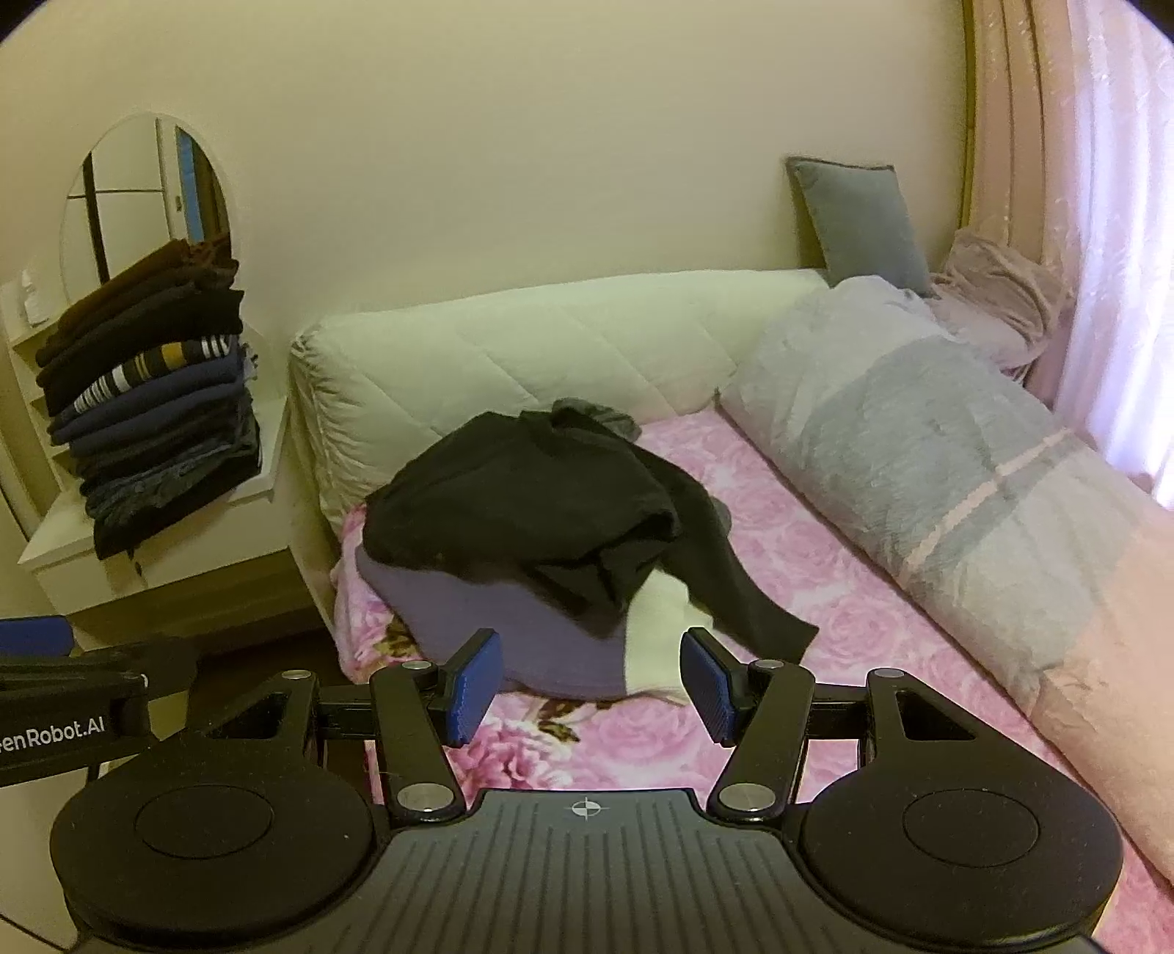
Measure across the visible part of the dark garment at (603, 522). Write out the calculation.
Real span ≈ 25.4 cm
Edge pixels: (578, 616), (626, 442)
Span in pixels = √((626 - 578)² + (616 - 442)²) = 180 px
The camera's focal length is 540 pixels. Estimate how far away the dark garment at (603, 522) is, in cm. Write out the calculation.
Distance = focal length · real span / span in pixels = 540 · 25.4 / 180 = 76.2 cm
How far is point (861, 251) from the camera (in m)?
1.144
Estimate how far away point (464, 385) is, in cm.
98.1
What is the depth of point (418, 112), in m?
0.786
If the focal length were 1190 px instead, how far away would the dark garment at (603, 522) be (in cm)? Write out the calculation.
Distance = focal length · real span / span in pixels = 1190 · 25.4 / 180 = 167.9 cm
